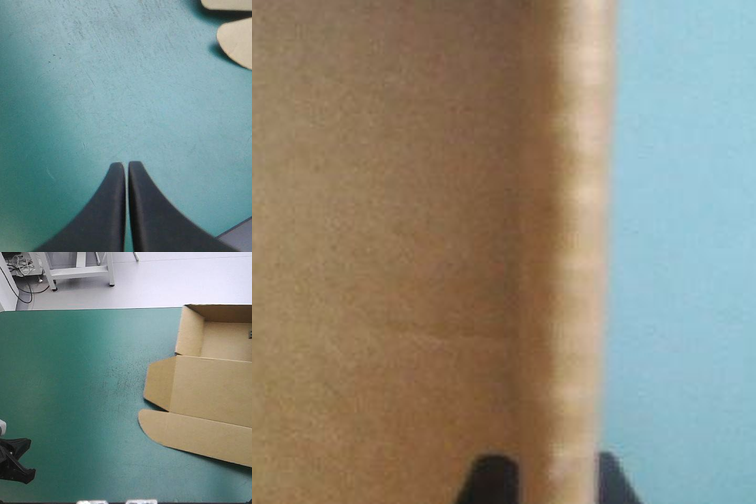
Q1. Checking: how far is pixel (x=730, y=36) from pixel (x=630, y=314), in cm? Round it.
A1. 9

Q2. What is the distance between the camera and pixel (x=730, y=36), in cm? Round it.
A2. 29

Q3. How far does pixel (x=620, y=137) lie from the point of view of this shot, in cm? Round it.
A3. 28

